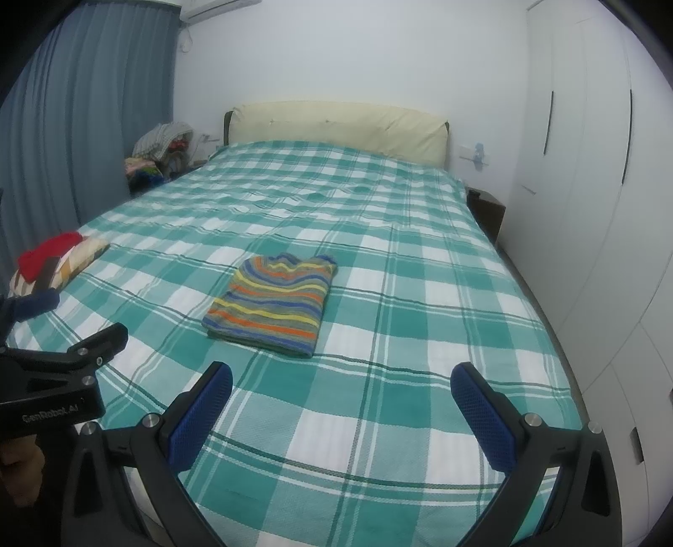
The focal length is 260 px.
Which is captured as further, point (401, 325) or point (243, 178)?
point (243, 178)

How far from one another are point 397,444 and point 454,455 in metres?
0.077

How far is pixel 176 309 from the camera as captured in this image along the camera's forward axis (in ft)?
1.383

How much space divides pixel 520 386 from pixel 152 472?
0.458 m

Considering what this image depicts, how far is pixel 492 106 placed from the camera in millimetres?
1260

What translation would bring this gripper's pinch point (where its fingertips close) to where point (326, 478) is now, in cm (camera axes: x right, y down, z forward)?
(-1.6, 17.0, 10.0)

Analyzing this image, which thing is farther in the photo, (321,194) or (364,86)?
(364,86)

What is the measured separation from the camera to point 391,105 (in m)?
1.433

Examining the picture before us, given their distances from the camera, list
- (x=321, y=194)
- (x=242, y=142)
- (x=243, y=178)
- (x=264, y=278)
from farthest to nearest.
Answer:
(x=242, y=142), (x=243, y=178), (x=321, y=194), (x=264, y=278)

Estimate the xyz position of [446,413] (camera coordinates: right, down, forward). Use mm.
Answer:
(144, 167, 301)

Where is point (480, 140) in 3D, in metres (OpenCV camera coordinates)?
(1.012, -1.064, 1.435)

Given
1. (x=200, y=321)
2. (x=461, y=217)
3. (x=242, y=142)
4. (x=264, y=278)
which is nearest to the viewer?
(x=200, y=321)

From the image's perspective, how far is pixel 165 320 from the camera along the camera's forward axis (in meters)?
0.395

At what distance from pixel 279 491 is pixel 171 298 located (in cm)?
41.1

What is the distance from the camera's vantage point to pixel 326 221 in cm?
77.6

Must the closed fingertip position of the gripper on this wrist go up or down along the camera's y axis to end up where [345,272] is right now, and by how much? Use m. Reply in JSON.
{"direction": "up", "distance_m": 0.071}

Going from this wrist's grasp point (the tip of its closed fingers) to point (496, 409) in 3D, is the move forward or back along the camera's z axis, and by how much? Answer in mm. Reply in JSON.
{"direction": "back", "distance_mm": 58}

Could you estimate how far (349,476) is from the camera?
232mm

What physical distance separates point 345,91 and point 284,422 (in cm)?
192.3

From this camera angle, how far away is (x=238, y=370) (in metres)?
0.335

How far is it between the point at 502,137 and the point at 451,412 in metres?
1.951

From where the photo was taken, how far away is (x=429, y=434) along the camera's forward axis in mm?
277

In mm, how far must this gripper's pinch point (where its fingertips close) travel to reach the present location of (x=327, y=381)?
226

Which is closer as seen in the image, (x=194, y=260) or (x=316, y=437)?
(x=316, y=437)

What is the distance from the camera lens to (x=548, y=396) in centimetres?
30.1

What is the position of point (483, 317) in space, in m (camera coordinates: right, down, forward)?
(0.280, 0.056, 0.451)

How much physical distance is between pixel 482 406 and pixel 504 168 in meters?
2.073
